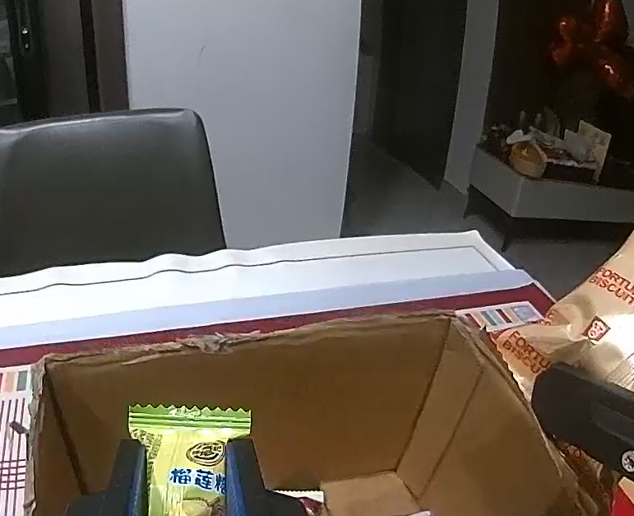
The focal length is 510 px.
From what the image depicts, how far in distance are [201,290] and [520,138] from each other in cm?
209.0

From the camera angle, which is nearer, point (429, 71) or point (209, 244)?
point (209, 244)

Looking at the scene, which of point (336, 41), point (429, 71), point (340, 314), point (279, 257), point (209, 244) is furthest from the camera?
point (429, 71)

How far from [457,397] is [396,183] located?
270.2 cm

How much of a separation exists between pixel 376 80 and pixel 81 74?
104.27 inches

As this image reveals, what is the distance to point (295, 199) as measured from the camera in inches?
56.51

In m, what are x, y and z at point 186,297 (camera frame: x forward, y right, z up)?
(0.519, -0.137, -0.041)

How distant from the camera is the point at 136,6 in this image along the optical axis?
1027 mm

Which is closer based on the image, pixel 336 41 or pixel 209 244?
pixel 209 244

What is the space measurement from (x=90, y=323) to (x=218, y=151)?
89.1 centimetres

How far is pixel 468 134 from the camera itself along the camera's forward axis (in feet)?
8.458

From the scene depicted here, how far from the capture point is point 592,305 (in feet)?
0.402

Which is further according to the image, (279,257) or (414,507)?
(279,257)

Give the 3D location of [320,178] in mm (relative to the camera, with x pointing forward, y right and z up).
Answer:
(1427, 14, 224)

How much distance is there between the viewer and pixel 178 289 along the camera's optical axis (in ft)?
1.733

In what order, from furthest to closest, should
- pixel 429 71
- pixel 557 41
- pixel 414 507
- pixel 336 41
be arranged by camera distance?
pixel 429 71, pixel 557 41, pixel 336 41, pixel 414 507

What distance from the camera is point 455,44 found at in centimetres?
256.7

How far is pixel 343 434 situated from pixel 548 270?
2.255 m

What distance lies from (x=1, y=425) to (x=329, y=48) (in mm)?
1175

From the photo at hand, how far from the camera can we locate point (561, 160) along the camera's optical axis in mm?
2205

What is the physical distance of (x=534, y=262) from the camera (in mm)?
2312

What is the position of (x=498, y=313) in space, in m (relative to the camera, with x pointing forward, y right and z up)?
(0.570, 0.218, -0.058)

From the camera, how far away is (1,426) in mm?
331
